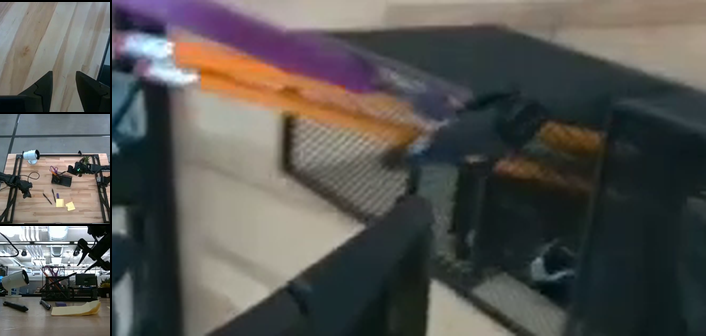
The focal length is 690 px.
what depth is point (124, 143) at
61.1 cm.
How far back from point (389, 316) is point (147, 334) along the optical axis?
56.8 cm.
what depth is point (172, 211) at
62.4 cm.
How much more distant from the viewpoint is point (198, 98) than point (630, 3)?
31.8 cm.
